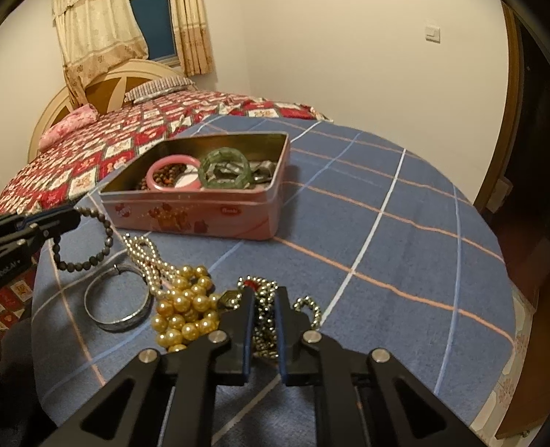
**Going by depth from the camera, is the spot at pixel x=263, y=328 the nearer one relative to the spot at pixel x=90, y=142?**
Yes.

**Please identify which of the spot at pixel x=107, y=135 and the spot at pixel x=164, y=365 is nearest the camera. Use a full sentence.**
Looking at the spot at pixel x=107, y=135 and the spot at pixel x=164, y=365, what sits nearer the lens is the spot at pixel x=164, y=365.

**What distance is the spot at pixel x=132, y=142 from the camera at? A rough figure will do. Tell me briefly.**
The depth of the spot at pixel x=132, y=142 is 46 centimetres.

**The spot at pixel x=409, y=287: more than 19 centimetres from the lens or not?**
No.

**Give an estimate of the distance between the spot at pixel x=90, y=142 and the spot at pixel x=132, y=142. A rough figure will do. Use a full sentence.**
Measured point to point, the spot at pixel x=90, y=142 and the spot at pixel x=132, y=142 are 50 centimetres apart.

